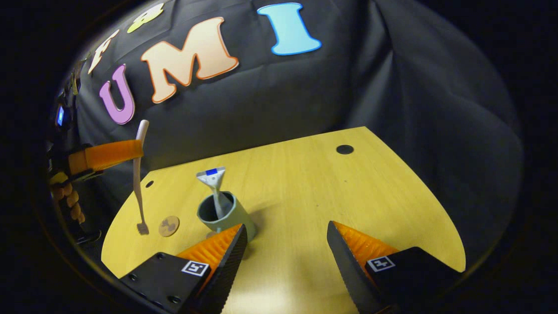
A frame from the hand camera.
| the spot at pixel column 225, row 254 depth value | 3 inches. |
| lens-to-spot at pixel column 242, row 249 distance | 5 inches. |
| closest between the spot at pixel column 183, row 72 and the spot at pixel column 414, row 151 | The spot at pixel column 183, row 72. |
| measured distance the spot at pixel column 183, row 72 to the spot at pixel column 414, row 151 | 41 inches. |
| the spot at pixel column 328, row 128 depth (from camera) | 24 inches. |
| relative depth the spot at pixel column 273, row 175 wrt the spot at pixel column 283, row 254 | 8 inches. |
